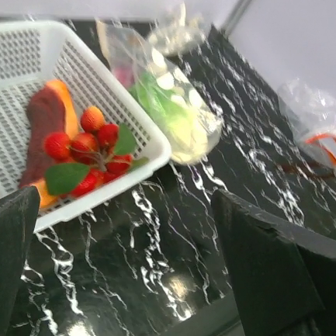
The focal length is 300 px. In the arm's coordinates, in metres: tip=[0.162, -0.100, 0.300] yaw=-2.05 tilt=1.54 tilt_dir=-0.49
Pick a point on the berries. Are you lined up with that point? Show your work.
Berries: pixel (85, 141)
Going straight down, the gripper lands at: (55, 311)
Gap right in the picture ≈ 0.000 m
Gap up in the picture ≈ 0.191 m
Picture right, in the arm's axes = (cos(yaw), sin(yaw)) = (cos(-2.05), sin(-2.05)) = (-0.461, -0.887)
Picture up, in the arm's axes = (-sin(yaw), cos(yaw)) = (0.887, -0.461)
Move = gap right × picture right + gap up × picture up = 0.000 × (-0.461, -0.887) + 0.191 × (0.887, -0.461) = (0.169, -0.088) m
Target = tip + move = (0.162, -0.100) + (0.169, -0.088) = (0.331, -0.188) m
Length of the move = √(0.169² + (-0.088)²) = 0.191 m
Lined up (within 0.02 m)? 0.191 ≥ 0.02, so no
